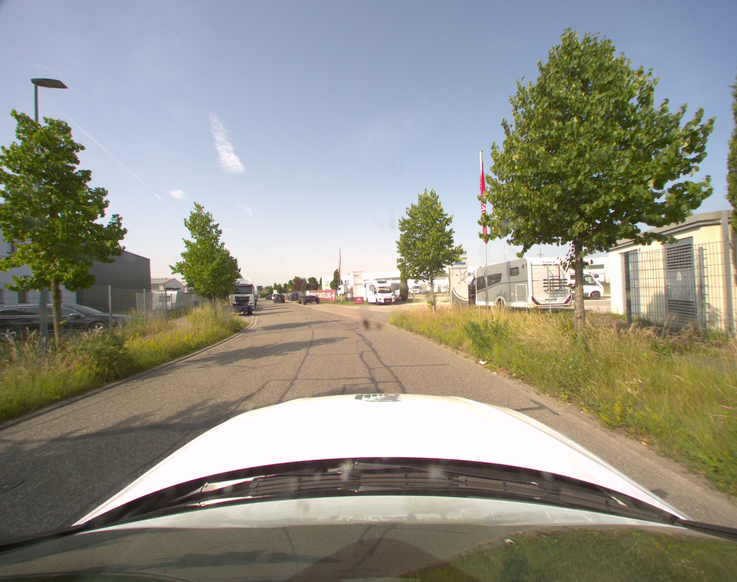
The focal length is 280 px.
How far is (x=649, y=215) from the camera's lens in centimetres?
390

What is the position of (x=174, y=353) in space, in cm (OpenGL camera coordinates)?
(-554, -175, -767)

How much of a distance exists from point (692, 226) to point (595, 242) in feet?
15.4

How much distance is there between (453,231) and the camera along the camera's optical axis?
36.7 ft

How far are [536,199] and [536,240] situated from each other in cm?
108

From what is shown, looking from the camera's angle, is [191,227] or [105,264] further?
[191,227]

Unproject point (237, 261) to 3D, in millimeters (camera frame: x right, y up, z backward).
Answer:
(-6351, 1291, -12890)

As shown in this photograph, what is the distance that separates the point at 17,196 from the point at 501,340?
913 centimetres

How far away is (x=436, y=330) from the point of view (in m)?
8.60

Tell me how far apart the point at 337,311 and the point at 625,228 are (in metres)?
22.2

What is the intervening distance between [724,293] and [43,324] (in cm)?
1745

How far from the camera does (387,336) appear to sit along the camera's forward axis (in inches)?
385

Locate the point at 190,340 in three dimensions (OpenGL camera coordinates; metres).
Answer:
(-5.93, -1.64, -8.94)

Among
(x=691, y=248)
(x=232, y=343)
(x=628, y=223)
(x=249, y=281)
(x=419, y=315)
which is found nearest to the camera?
(x=628, y=223)

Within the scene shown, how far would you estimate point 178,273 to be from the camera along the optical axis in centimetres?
1197

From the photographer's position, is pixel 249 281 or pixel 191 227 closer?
pixel 191 227

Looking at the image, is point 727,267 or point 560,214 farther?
point 727,267

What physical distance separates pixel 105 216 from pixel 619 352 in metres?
9.71

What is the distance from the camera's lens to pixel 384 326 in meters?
12.9

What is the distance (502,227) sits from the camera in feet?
15.6

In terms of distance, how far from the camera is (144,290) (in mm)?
13209

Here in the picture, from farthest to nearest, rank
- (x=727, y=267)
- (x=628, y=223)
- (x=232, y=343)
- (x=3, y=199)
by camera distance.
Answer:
(x=232, y=343)
(x=727, y=267)
(x=3, y=199)
(x=628, y=223)

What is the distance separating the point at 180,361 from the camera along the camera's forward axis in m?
7.31
